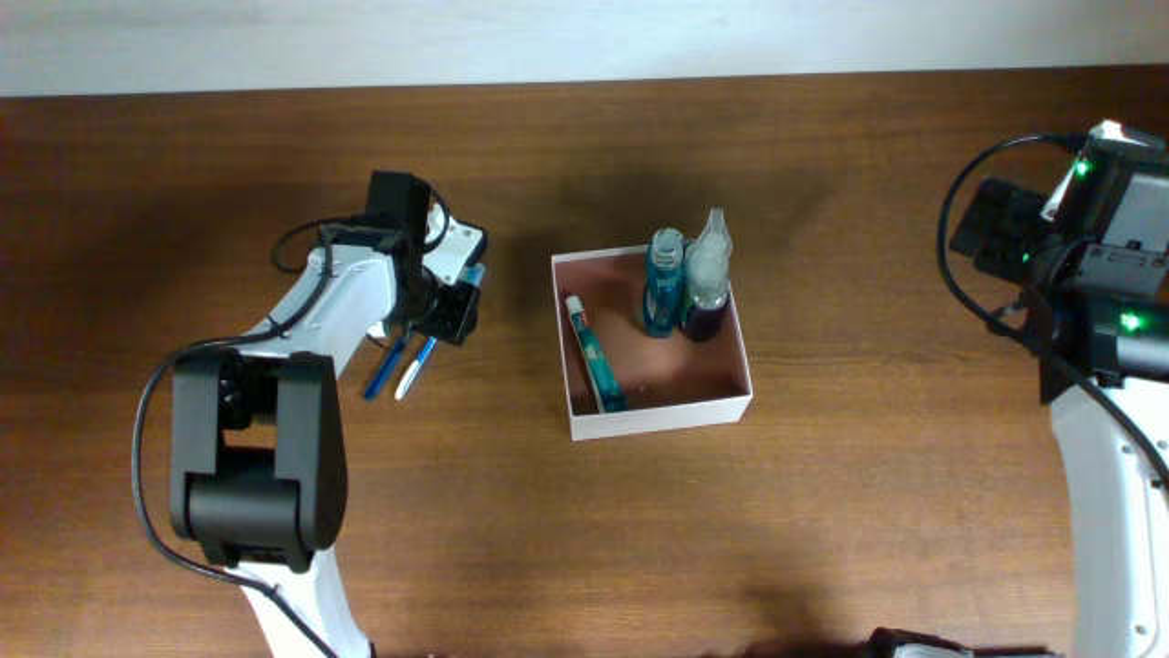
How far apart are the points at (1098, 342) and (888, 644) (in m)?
0.34
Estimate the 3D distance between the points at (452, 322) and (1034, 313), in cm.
53.9
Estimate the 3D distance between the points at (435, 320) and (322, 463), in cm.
36.2
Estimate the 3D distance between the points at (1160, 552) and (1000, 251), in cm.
28.9
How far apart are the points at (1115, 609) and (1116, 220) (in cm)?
22.9
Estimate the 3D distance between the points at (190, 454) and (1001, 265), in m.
0.60
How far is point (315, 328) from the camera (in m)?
0.55
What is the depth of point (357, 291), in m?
0.62
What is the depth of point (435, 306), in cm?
83.5
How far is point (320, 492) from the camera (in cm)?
50.5
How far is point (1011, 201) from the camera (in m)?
0.63
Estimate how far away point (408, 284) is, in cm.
72.1
